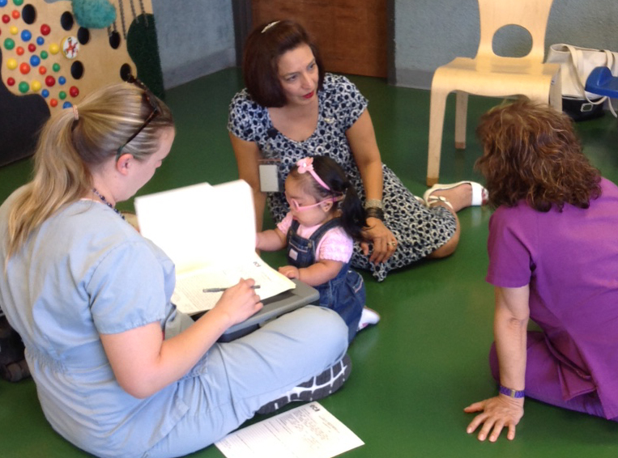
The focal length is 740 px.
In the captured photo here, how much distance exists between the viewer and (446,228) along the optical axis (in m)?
2.44

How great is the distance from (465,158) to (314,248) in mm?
1539

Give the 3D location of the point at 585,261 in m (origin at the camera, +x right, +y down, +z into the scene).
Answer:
(0.56, 0.07, 1.50)

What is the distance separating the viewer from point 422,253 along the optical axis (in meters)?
2.41

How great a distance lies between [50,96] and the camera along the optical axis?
3.59m

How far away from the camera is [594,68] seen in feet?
11.2

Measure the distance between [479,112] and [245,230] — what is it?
2341mm

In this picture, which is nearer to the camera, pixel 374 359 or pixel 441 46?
pixel 374 359

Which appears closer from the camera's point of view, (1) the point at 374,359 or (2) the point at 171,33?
(1) the point at 374,359

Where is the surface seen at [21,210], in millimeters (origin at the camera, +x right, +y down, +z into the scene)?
(-545, -35, 1394)

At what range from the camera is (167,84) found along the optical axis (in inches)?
184

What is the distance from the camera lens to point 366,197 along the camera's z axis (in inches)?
92.2

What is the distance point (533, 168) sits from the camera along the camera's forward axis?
1.45 metres

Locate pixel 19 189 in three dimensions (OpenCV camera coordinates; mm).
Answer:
(-580, -79, 1470)

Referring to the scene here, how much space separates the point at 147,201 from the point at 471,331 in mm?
976

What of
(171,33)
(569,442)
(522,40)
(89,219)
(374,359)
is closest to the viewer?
(89,219)

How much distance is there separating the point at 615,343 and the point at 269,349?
0.74m

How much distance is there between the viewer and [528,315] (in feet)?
5.24

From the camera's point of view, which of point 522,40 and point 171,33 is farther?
point 171,33

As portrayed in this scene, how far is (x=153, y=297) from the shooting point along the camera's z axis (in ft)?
4.40

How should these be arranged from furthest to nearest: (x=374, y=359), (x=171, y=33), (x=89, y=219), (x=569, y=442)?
(x=171, y=33)
(x=374, y=359)
(x=569, y=442)
(x=89, y=219)

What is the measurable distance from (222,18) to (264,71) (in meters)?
2.98

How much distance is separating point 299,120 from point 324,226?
0.50 metres
